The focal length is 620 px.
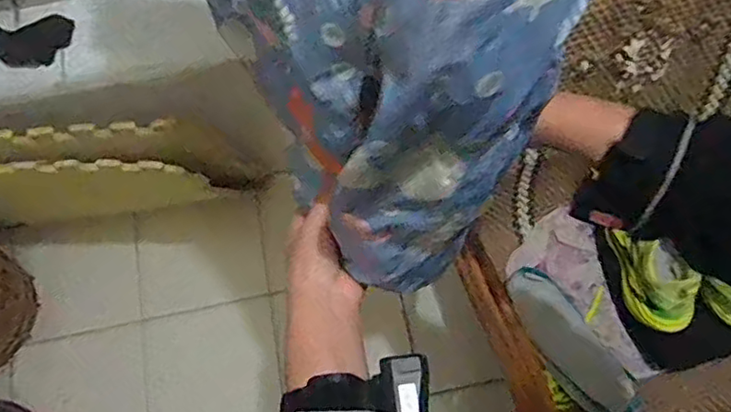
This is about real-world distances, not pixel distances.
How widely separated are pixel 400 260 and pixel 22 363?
1225 mm

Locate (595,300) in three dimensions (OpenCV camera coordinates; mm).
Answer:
(371, 151, 961)

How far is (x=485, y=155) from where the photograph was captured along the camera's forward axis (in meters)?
0.33

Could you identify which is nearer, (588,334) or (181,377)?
(588,334)

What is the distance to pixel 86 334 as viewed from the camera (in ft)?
4.57

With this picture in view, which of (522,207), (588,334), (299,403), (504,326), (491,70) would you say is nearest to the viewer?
(491,70)

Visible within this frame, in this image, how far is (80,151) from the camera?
40.06 inches

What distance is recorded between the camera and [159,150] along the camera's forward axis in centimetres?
100.0

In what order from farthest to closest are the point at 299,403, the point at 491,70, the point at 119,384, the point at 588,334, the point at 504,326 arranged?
the point at 119,384 > the point at 588,334 > the point at 504,326 > the point at 299,403 > the point at 491,70

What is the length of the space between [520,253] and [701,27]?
0.44m

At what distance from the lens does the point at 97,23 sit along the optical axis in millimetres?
1168

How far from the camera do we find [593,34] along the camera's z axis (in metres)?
0.77

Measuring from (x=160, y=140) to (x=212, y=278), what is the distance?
0.60 meters

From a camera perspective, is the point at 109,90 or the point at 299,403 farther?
the point at 109,90

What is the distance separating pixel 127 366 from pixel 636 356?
105.7 centimetres

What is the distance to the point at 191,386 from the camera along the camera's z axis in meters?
1.41

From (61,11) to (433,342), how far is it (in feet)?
3.27

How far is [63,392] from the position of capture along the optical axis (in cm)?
134.7

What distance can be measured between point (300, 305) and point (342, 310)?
31 millimetres

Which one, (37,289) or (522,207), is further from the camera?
(37,289)

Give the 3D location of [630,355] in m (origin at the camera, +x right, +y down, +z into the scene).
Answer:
(0.412, 0.232, 0.921)

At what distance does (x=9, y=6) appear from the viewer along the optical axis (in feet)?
3.83

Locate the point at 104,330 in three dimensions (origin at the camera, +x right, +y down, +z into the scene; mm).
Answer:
(-573, 276, 1403)
